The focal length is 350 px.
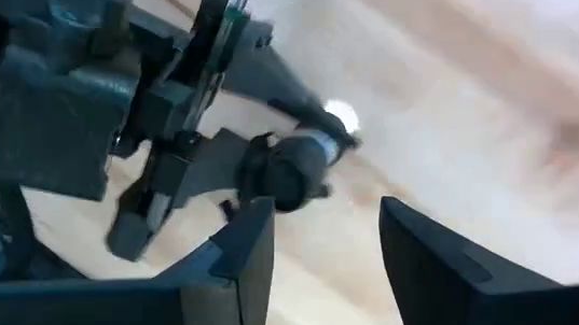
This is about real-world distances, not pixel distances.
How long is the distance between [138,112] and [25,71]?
47 millimetres

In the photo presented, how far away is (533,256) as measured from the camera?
0.22 meters

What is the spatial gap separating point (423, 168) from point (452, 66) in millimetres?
67

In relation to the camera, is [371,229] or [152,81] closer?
[152,81]

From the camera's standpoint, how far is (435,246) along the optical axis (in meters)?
0.07

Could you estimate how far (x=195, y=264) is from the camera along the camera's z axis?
66 mm

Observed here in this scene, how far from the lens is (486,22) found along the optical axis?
19.8 cm

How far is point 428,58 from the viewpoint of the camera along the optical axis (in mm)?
211

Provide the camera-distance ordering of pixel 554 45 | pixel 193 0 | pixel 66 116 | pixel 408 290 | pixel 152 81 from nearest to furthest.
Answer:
1. pixel 408 290
2. pixel 66 116
3. pixel 152 81
4. pixel 554 45
5. pixel 193 0

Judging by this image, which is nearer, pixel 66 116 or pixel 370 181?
pixel 66 116

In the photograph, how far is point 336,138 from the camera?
0.626ft

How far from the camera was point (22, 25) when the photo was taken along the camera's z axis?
4.23 inches

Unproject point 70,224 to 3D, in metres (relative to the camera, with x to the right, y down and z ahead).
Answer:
(-0.194, 0.055, 0.316)

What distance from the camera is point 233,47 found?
160mm

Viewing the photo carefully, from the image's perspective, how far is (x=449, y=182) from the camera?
0.735 feet

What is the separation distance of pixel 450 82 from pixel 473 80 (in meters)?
0.01

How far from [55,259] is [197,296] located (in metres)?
0.35

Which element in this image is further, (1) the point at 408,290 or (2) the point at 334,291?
(2) the point at 334,291

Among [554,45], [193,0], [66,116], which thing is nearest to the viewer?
[66,116]

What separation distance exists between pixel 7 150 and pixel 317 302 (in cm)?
22.1

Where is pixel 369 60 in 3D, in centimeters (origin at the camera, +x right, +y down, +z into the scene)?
(5.1, -6.5, 22.0)

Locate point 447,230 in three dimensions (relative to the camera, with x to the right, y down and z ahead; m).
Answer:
(0.036, 0.016, 0.079)

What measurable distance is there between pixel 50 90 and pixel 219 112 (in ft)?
0.48
